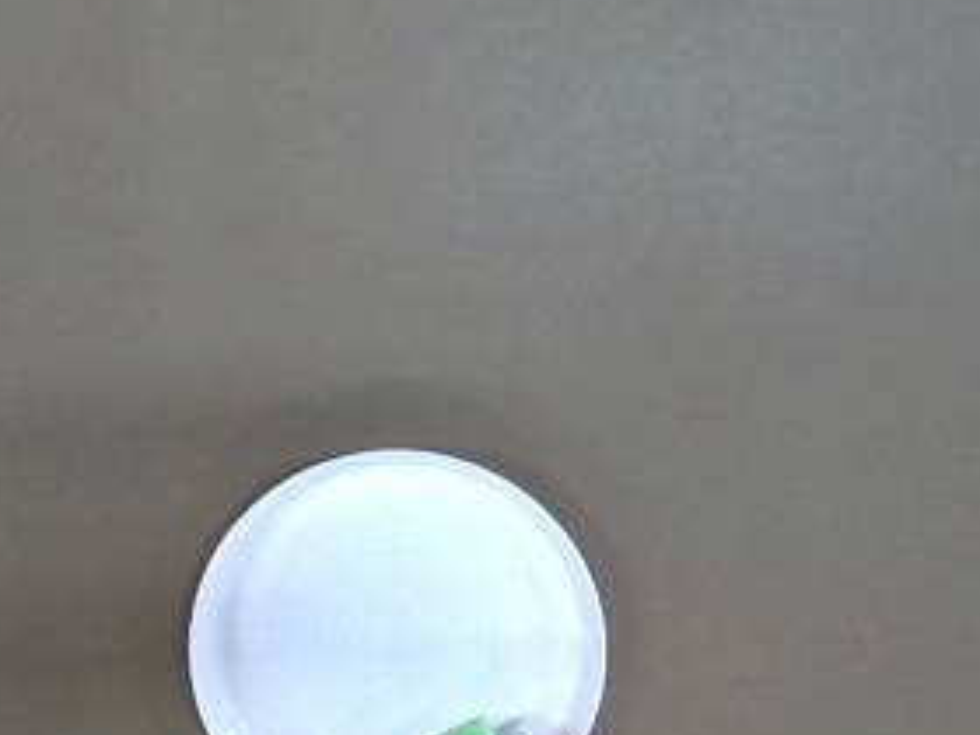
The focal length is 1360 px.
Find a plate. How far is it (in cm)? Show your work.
Pixel: (397, 596)
Edges: (190, 651), (603, 651)
Apparent size = 603 - 190 = 413 px
Actual size: about 18.4 cm
Depth = focal length * actual size / apparent size = 1360 * 18.4 / 413 = 60.6 cm
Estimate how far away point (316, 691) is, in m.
0.618
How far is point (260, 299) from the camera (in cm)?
59.2
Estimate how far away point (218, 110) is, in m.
0.580
